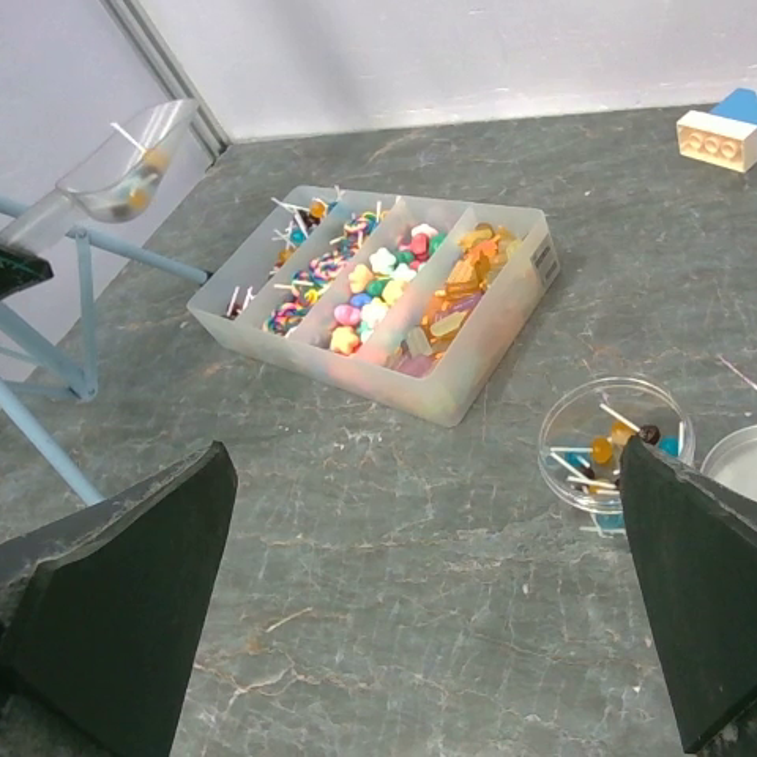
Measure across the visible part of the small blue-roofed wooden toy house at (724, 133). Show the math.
Real size: about 5.7 cm
Endpoints: (712, 109), (743, 173)
Size in pixels = sqrt((743 - 712)^2 + (173 - 109)^2) = 71 px
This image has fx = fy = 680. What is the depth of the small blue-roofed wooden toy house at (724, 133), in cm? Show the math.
Distance = focal length * real size / size in pixels = 680 * 5.7 / 71 = 54.6 cm
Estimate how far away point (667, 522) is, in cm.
11.9
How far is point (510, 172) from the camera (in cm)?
65.7
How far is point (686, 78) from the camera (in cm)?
63.1
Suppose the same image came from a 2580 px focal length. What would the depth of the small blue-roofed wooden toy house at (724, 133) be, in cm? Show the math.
Distance = focal length * real size / size in pixels = 2580 * 5.7 / 71 = 207.1 cm
